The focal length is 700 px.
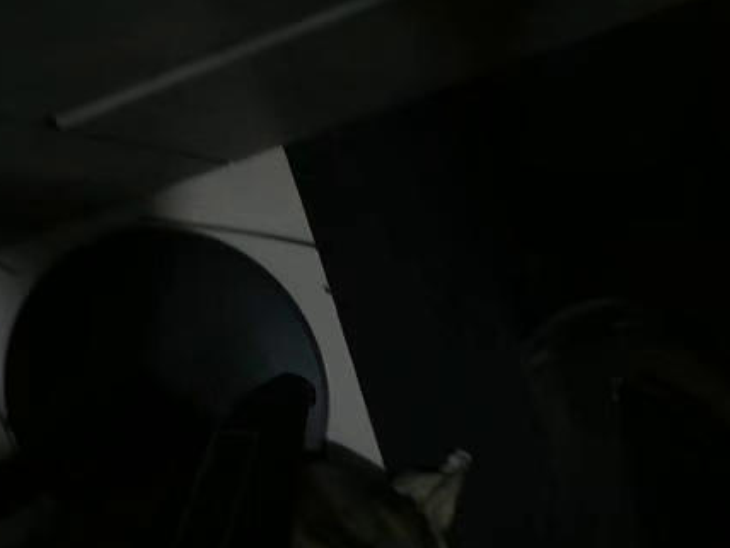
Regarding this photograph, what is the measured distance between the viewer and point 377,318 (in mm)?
659

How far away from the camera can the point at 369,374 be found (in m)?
0.664

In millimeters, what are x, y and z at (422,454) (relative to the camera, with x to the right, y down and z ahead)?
(55, 174, 660)

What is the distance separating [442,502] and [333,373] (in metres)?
0.165

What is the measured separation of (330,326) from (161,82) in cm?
37.5

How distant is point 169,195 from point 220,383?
7.38 inches

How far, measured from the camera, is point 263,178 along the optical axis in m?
0.667

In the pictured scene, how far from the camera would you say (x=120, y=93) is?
325mm

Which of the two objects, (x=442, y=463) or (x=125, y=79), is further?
(x=442, y=463)

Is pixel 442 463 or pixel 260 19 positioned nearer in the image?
pixel 260 19

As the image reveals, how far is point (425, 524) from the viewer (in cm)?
64.3

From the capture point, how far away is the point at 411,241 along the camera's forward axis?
2.111ft

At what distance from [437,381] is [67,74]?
45.3 cm

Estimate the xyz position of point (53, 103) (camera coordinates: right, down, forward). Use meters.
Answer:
(-0.131, -0.072, 0.309)

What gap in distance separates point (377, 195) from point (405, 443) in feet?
0.777

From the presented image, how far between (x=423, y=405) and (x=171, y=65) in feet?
1.425

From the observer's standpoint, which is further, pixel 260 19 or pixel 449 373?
pixel 449 373

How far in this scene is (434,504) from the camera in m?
0.652

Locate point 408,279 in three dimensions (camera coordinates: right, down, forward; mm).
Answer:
(41, 5, 648)

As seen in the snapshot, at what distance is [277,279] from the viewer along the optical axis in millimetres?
676

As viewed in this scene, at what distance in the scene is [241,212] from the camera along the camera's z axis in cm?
67.5
